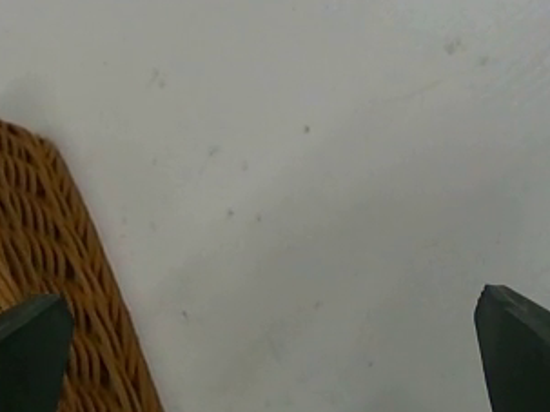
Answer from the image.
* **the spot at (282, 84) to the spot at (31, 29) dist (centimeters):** 19.9
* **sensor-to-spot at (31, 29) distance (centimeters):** 40.7
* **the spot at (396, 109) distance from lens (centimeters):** 24.0
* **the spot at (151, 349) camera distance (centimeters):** 29.0
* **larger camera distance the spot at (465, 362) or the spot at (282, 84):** spot at (282, 84)
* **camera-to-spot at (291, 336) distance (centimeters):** 24.8
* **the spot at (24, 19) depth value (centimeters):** 41.6
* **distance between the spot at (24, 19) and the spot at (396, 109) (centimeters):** 26.6
